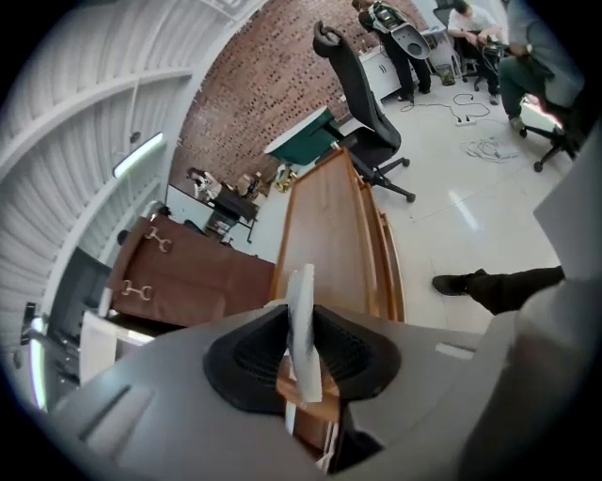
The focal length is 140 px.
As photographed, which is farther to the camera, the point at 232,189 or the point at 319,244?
the point at 232,189

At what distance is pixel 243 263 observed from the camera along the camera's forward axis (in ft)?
1.421

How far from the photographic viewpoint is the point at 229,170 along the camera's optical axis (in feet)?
9.899

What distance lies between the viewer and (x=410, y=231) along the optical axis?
0.795 m

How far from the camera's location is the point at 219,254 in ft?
1.243

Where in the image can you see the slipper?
[303,299]

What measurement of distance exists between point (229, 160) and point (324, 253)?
11.529 feet

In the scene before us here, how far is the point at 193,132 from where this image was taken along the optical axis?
7.123ft

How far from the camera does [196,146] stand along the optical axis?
2423 mm

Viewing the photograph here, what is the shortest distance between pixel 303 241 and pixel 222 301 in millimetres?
296

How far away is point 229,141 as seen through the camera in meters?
2.453

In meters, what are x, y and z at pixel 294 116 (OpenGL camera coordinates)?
(-0.143, 2.260, -2.131)

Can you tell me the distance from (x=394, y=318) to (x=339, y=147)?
0.627 metres

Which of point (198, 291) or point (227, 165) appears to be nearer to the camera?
point (198, 291)

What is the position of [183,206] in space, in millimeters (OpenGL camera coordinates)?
(-2139, 581, -2087)

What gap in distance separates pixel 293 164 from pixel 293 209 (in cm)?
240.4

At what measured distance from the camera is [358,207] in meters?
0.345

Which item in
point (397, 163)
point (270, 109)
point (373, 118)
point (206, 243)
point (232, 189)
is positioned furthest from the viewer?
point (232, 189)
